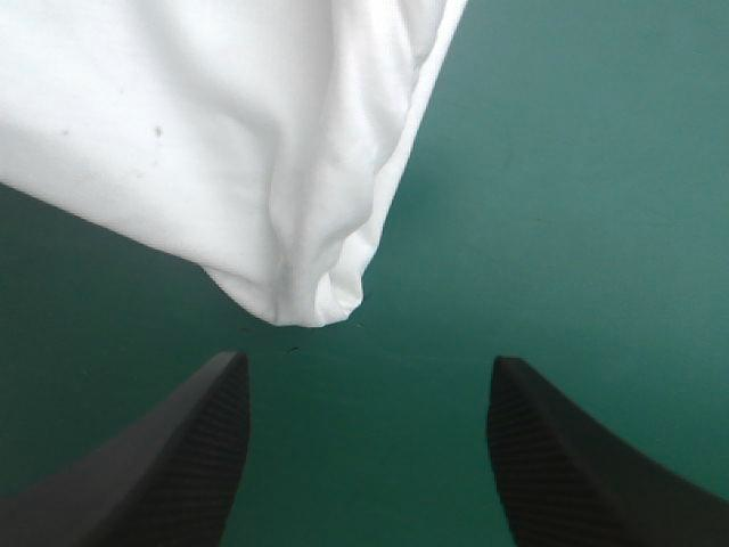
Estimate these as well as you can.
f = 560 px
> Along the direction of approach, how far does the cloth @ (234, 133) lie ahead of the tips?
Approx. 0.082 m.
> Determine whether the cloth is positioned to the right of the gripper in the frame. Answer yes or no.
No.
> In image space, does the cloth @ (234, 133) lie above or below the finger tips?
Above.
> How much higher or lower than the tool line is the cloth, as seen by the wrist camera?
Up by 0.043 m.
